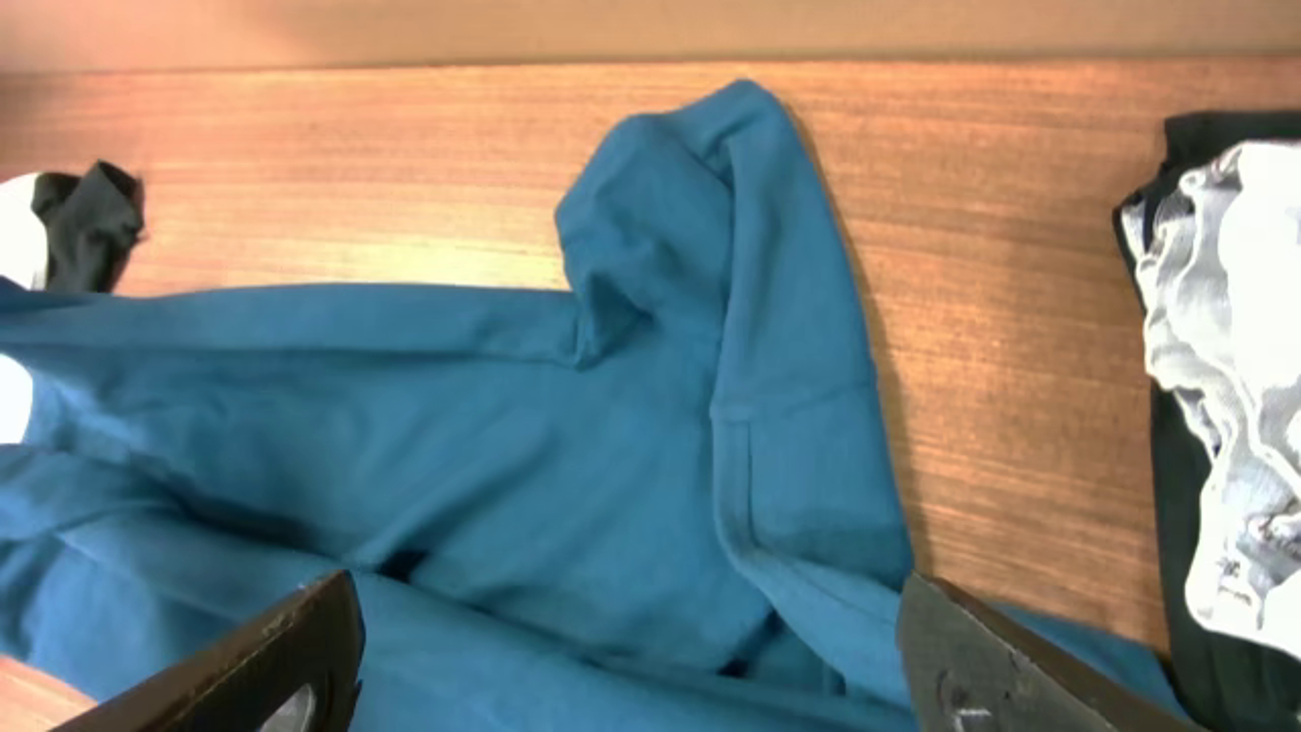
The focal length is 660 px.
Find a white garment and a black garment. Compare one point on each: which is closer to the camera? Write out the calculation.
White garment: at (1216, 273), depth ≈ 21.8 cm
Black garment: at (88, 212), depth ≈ 52.0 cm
Compare the depths: 21.8 < 52.0
Closer to the camera: white garment
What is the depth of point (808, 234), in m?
0.331
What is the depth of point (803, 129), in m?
0.365
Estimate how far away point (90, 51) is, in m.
0.593
